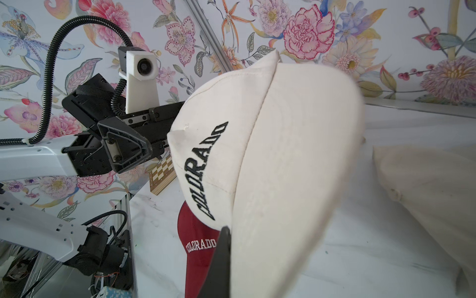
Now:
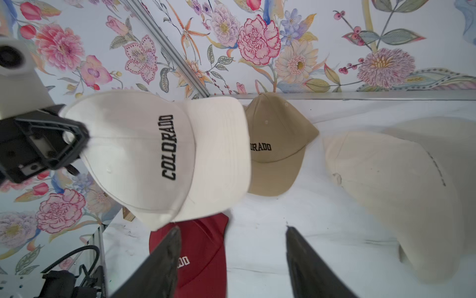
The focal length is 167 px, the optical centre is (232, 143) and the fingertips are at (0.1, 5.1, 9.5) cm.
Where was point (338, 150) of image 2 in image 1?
[396, 164]
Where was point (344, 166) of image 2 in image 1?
[405, 182]
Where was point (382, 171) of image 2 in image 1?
[456, 196]
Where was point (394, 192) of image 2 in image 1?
[469, 221]
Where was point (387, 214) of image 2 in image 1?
[457, 243]
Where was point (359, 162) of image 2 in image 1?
[424, 181]
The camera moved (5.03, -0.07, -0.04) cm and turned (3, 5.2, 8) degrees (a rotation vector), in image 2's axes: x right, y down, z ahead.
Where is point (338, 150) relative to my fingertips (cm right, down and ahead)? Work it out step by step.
Same point in image 1: (396, 164)
Lens distortion: small
Without the rotation = (396, 164) rotated by (-3, -5.2, -8) degrees = (371, 151)
Parallax in x = 371 - 338 = 33 px
Pixels from centre = 371 - 232 = 139 px
Depth = (focal length * move right - pixels from centre * move ahead) / parallax = (167 * 5.03 - 139 * (-0.04)) / 33 = (840.01 - (-5.56)) / 33 = 845.57 / 33 = 25.6 cm
Right of the camera = (x - centre x) * depth / focal length = (338 - 232) * 25.6 / 167 = 16.2 cm
Down from the camera = (y - centre y) * depth / focal length = (150 - 143) * 25.6 / 167 = 1.1 cm
Offset = (right, down, depth) - fingertips = (16.2, 1.1, 25.6) - (0.1, 5.1, 9.5) = (16.1, -4.0, 16.1) cm
Would the fingertips close on that exact spot? no
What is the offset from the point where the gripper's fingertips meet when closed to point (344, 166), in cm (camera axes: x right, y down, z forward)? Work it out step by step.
Same point in image 1: (405, 182)
Lens distortion: small
Without the rotation = (405, 182) rotated by (-3, -5.2, -8) degrees = (382, 166)
Parallax in x = 382 - 344 = 38 px
Pixels from centre = 382 - 232 = 150 px
Depth = (focal length * move right - pixels from centre * move ahead) / parallax = (167 * 5.03 - 150 * (-0.04)) / 38 = (840.01 - (-6)) / 38 = 846.01 / 38 = 22.3 cm
Right of the camera ≈ 15.1 cm
Down from the camera ≈ 2.9 cm
Offset = (right, down, depth) - fingertips = (15.1, 2.9, 22.3) - (0.1, 5.1, 9.5) = (15.0, -2.2, 12.8) cm
Would the fingertips close on that exact spot? no
